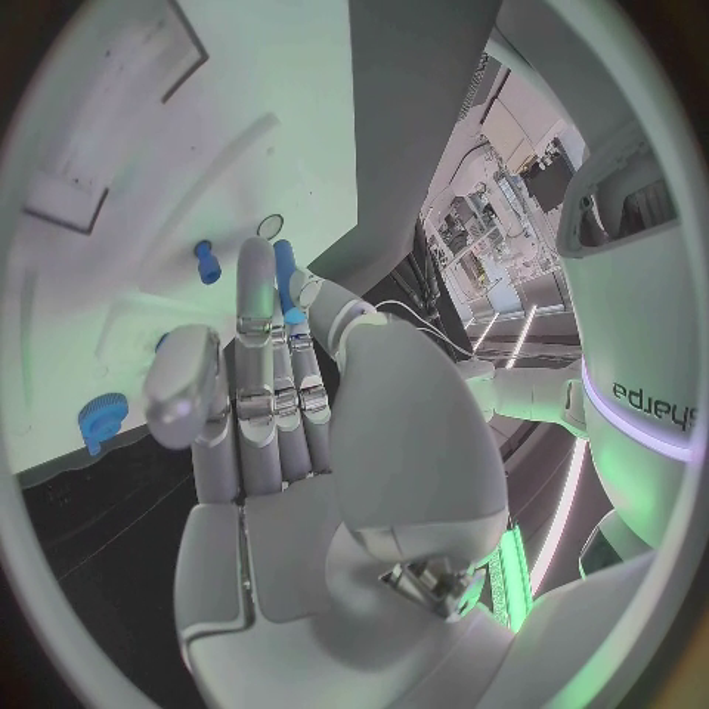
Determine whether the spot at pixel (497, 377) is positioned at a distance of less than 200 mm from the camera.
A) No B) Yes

A) No

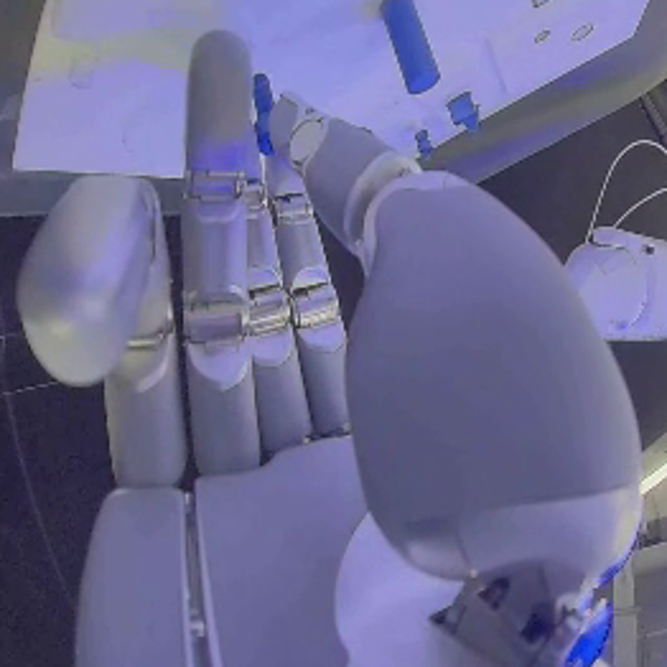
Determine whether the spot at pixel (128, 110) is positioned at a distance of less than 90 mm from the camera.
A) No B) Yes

A) No

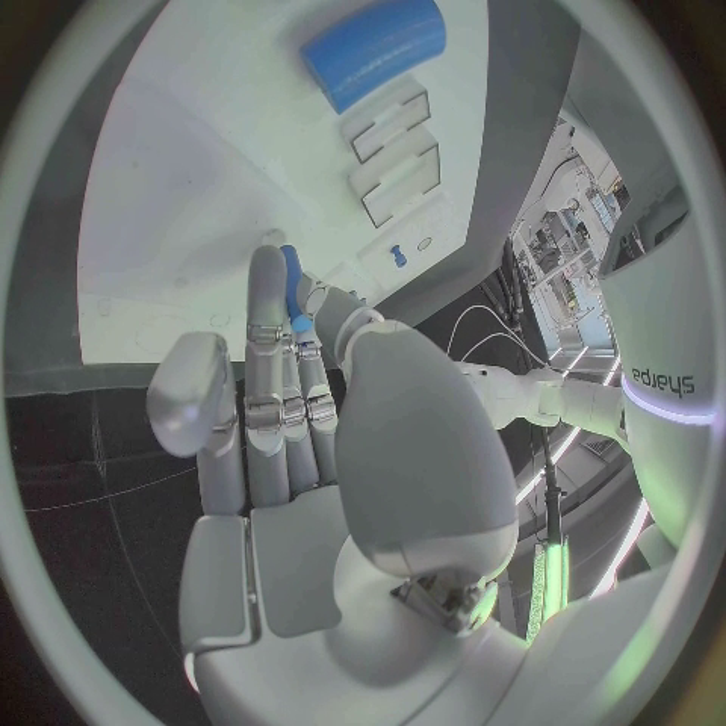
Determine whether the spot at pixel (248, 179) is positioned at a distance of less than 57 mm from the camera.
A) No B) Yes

A) No

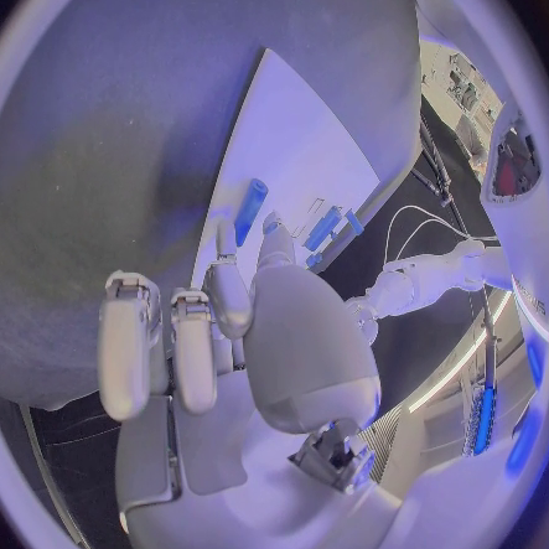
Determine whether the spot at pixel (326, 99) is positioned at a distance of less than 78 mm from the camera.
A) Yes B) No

B) No

